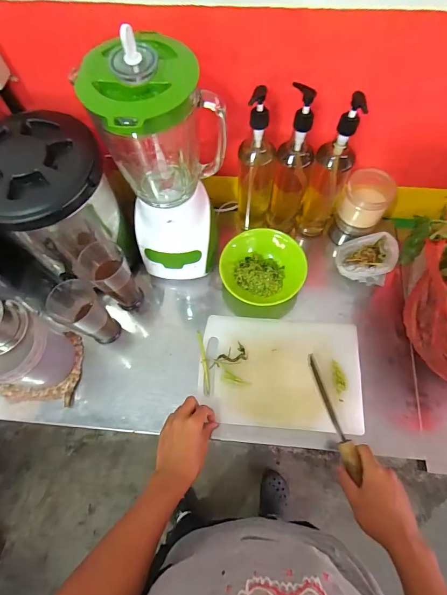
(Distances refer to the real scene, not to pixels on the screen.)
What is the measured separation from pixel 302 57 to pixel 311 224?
0.308 m

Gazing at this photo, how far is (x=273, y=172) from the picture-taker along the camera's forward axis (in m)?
0.599

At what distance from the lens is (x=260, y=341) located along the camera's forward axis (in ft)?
2.161

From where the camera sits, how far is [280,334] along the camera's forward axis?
658 mm

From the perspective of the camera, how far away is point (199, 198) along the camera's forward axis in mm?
609

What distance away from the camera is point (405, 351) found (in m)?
0.643

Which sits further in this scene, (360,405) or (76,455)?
(76,455)

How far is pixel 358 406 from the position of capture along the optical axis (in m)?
0.602

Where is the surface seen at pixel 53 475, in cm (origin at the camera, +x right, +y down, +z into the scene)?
(-63.8, 66.8, 124.2)

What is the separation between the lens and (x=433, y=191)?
26.43 inches

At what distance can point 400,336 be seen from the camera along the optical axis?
66.2 cm

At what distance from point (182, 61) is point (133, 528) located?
0.571 metres

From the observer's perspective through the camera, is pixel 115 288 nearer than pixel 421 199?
Yes

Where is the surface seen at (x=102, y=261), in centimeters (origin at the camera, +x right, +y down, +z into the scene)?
(-23.0, -6.9, 62.7)

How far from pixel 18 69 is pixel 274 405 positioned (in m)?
0.732

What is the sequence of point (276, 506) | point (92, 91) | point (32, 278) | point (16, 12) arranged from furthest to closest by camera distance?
1. point (276, 506)
2. point (32, 278)
3. point (16, 12)
4. point (92, 91)

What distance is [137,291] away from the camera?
2.293 feet

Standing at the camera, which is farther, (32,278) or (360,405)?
(32,278)

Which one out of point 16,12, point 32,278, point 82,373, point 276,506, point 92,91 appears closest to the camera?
point 92,91

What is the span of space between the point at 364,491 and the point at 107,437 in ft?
3.594

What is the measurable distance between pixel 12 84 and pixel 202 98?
364 mm

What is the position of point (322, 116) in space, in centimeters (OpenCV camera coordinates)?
(16.6, -30.3, 55.4)

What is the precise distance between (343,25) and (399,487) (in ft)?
2.173
